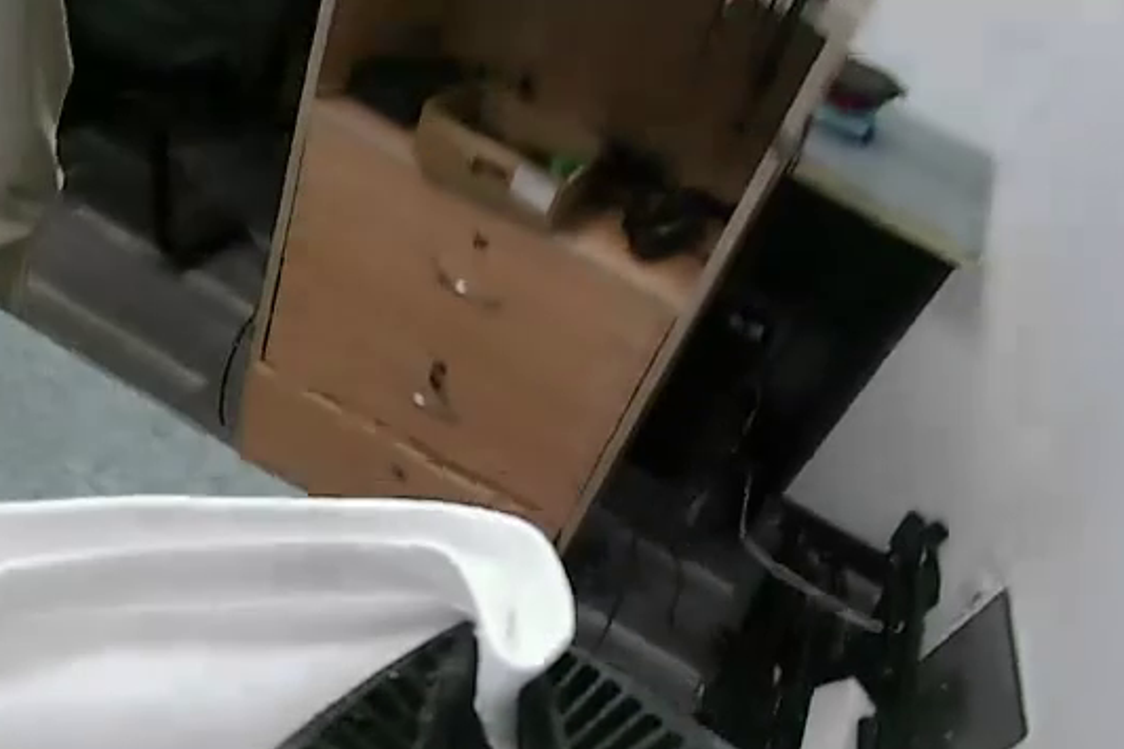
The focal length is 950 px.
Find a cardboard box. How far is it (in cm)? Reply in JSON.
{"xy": [486, 144], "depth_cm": 96.3}
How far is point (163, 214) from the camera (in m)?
1.67
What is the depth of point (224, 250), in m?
1.72
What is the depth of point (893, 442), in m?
1.46
